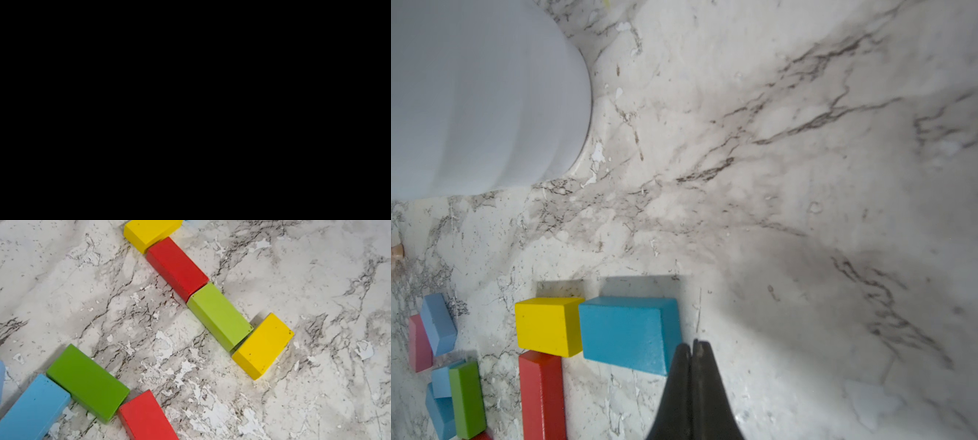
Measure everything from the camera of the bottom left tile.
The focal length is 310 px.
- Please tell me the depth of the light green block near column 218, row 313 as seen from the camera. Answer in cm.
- 29.3cm
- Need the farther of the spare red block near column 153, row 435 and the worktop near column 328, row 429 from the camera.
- The worktop
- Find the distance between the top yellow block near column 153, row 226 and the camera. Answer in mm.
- 319mm
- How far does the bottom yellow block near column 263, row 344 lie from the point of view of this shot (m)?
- 0.291m
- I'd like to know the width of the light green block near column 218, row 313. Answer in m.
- 0.033m
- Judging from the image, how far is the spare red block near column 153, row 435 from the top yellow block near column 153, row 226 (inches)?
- 7.8in
